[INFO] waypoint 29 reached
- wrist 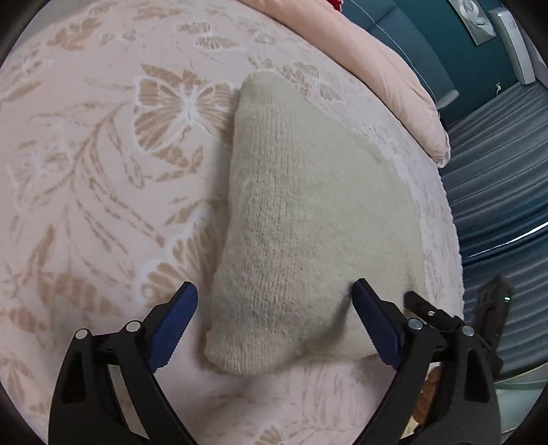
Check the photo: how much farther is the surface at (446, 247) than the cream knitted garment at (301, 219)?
53.6 cm.
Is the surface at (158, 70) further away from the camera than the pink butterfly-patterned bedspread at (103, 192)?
Yes.
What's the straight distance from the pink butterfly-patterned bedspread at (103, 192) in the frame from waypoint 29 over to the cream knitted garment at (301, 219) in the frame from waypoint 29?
13.2 cm.
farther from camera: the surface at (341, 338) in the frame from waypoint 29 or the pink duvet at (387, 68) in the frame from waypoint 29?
The pink duvet at (387, 68) in the frame from waypoint 29.
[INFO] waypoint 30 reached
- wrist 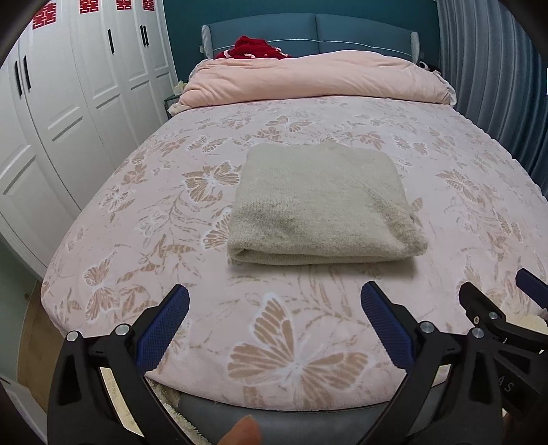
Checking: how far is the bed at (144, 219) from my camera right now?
35.4 cm.
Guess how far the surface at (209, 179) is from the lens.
42.9 cm.
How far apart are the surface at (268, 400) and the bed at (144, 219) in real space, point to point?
36.4 cm.
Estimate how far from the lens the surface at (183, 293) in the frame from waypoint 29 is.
9.5 cm.
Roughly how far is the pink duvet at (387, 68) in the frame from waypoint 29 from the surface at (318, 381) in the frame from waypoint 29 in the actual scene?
109.2 cm.
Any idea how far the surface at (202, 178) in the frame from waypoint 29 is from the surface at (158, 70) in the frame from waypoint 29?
15.1 cm.
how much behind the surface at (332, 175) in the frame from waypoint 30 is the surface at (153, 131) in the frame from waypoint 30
116.5 cm.
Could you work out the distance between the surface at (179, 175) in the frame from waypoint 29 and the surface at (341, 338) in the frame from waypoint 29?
16.4 cm.
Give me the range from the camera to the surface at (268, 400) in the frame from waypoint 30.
16.0 cm.
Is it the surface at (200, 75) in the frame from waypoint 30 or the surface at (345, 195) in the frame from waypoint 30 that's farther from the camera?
The surface at (200, 75) in the frame from waypoint 30.
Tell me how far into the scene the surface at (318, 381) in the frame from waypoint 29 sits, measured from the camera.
14.8 cm.
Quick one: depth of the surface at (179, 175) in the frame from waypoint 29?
14.6 cm.
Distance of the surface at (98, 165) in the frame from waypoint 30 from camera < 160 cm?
Yes.
